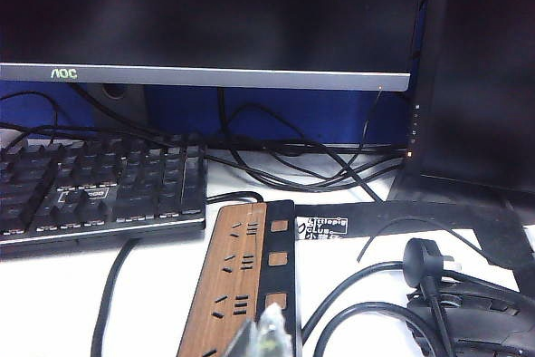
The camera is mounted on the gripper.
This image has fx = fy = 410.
Input: Tell me how much farther the gripper must advance to line up with the black mouse at pixel (x=497, y=331). [inches] Return JSON.
Output: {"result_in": 4.2}
Input: Tell me if the wood-look power strip at pixel (x=239, y=291) is further right than the fingers. Return JSON.
Output: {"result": false}
Input: Left or right of the gripper: the black mouse at pixel (x=497, y=331)? Return JSON.
Output: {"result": "right"}
Input: how much further forward from the gripper tips to the wood-look power strip at pixel (x=239, y=291)
[inches] Return JSON.
Output: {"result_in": 5.1}
Input: Based on the wrist camera, what up or down move of the end effector aligns it with the black mouse at pixel (x=497, y=331)? [inches] Return JSON. Use signs: + is down.
Output: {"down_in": 5.6}
